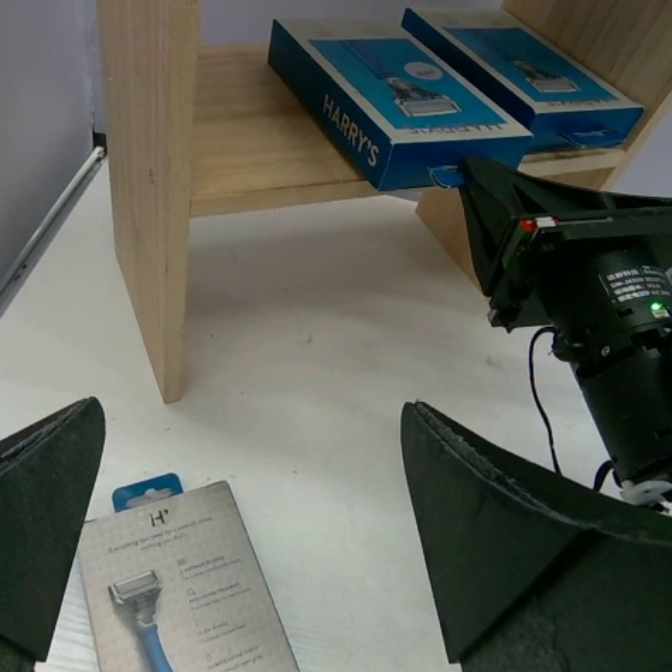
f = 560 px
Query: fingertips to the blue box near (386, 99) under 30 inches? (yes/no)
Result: Yes.
